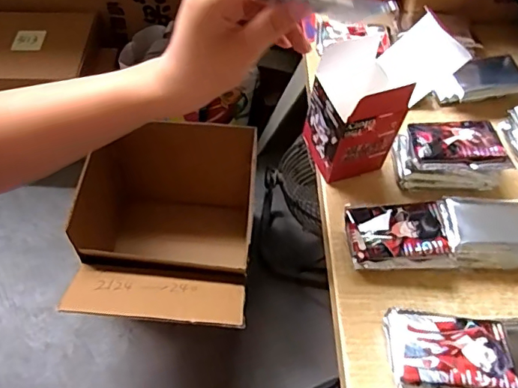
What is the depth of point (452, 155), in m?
0.474
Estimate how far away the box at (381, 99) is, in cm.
47.1
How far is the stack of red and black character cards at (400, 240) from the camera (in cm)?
44.9
